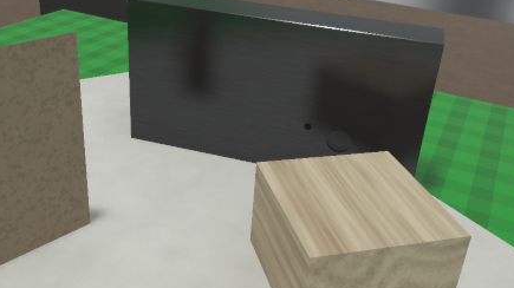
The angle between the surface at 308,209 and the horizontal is 0 degrees.
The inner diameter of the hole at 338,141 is 16mm.
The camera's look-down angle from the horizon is 28 degrees.
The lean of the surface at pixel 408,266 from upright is 0 degrees.
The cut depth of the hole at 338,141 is 3mm.
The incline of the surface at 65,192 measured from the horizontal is 90 degrees.
